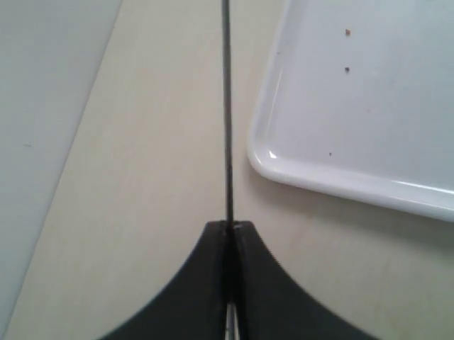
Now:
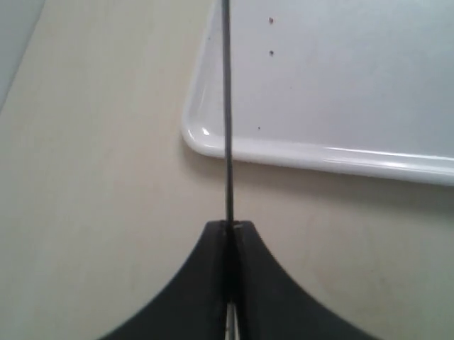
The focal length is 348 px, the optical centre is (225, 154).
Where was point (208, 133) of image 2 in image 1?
[275, 156]
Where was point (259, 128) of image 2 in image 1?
[330, 154]
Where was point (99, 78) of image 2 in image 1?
[168, 91]
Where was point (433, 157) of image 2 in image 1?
out of view
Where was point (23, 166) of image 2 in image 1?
[101, 173]
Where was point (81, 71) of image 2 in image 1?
[152, 83]
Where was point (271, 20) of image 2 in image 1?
[347, 32]
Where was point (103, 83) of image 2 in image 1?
[172, 96]
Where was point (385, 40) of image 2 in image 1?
out of view
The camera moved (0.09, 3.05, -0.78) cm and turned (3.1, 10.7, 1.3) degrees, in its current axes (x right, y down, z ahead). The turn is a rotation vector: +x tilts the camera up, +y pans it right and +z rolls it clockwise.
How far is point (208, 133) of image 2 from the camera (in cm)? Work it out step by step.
Match in image 1: (275, 156)
Lens distortion: small
Corrected for the turn = (275, 156) rotated by (-3.1, -10.7, -1.3) degrees = (210, 174)
Parallax in y = 174 - 133 = 41 px
Pixels from centre = 174 - 154 = 20 px
Depth = (focal length * move down - pixels from centre * move ahead) / parallax = (348 * 3.05 - 20 * (-0.78)) / 41 = (1061.4 - (-15.6)) / 41 = 1077 / 41 = 26.3 cm
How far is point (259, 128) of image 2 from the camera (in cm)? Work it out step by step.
Match in image 1: (330, 154)
Lens distortion: small
Corrected for the turn = (330, 154) rotated by (-3.1, -10.7, -1.3) degrees = (262, 171)
Parallax in y = 171 - 128 = 43 px
Pixels from centre = 171 - 154 = 17 px
Depth = (focal length * move down - pixels from centre * move ahead) / parallax = (348 * 3.05 - 17 * (-0.78)) / 43 = (1061.4 - (-13.26)) / 43 = 1074.66 / 43 = 25.0 cm
